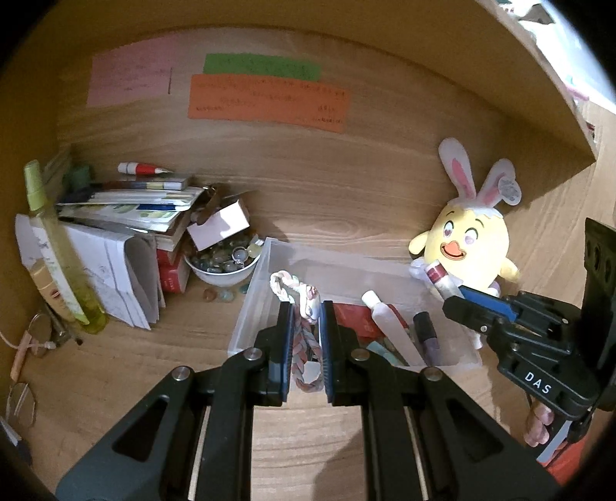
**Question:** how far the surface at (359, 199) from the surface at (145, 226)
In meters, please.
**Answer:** ~0.299 m.

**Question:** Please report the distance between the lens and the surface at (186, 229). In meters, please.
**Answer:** ~0.267 m.

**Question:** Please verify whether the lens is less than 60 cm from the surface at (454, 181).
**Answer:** Yes.

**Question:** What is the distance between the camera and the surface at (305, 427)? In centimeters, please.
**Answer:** ~18.5 cm.

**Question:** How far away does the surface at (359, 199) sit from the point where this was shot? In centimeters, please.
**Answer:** ~36.2 cm.

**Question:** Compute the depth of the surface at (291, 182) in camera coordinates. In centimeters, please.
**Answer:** ~32.7 cm.

